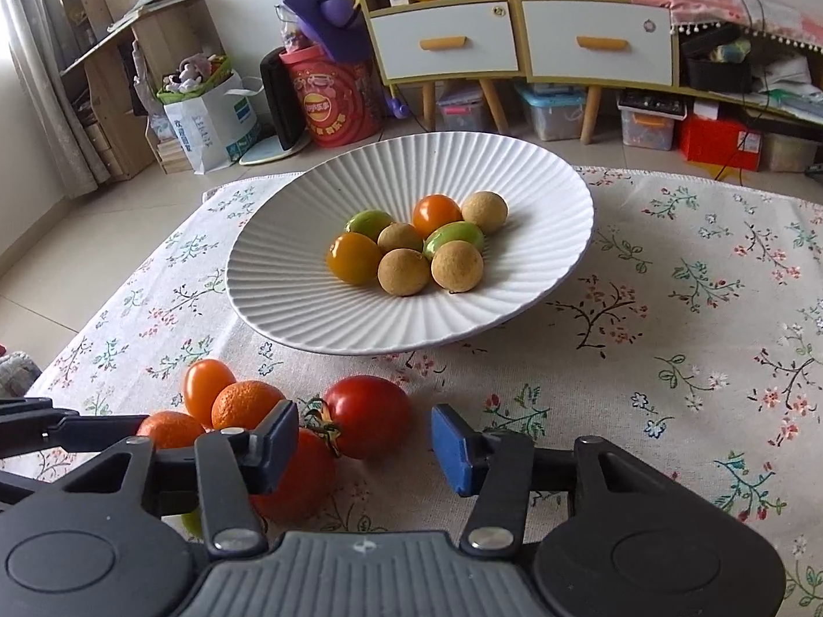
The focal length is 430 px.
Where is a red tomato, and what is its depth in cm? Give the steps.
Position in the image: (370, 415)
Edge pixels: (360, 375), (382, 457)
Apparent size = sqrt((382 - 360)**2 + (457 - 375)**2) = 85 px
True size ~ 3.4 cm
Distance = focal length * true size / apparent size = 430 * 3.4 / 85 = 17.2 cm
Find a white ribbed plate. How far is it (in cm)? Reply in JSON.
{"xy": [540, 175], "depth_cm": 23.5}
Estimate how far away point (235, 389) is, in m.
0.185
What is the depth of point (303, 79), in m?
1.162
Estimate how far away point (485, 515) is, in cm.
6.3
